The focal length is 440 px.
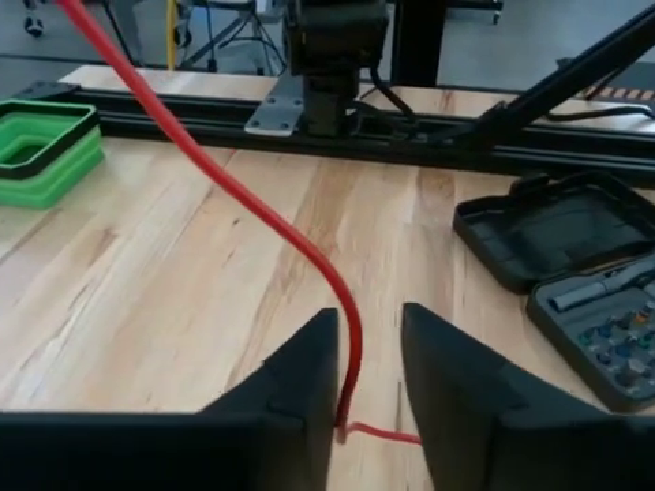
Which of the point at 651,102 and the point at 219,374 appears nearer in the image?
the point at 219,374

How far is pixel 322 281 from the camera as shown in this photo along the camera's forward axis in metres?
0.33

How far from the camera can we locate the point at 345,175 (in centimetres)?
42.6

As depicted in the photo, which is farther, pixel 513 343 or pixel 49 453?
pixel 513 343

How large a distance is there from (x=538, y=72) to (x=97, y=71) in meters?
2.39

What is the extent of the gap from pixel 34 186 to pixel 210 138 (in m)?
0.17

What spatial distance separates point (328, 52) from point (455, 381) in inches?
14.28

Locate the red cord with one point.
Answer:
(251, 206)

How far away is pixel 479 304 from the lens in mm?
308

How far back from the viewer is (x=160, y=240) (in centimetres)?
36.4

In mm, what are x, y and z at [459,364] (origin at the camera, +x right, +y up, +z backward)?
(22, -20, -72)

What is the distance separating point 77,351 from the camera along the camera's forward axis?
0.29 metres

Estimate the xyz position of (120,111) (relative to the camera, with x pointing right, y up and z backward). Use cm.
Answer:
(-24.0, 15.6, -51.5)

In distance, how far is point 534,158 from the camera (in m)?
0.41

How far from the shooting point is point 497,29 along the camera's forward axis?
292.8cm

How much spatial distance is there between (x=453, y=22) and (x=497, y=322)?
327.0cm

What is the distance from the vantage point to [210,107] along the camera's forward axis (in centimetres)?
50.4

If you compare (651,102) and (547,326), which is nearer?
(547,326)
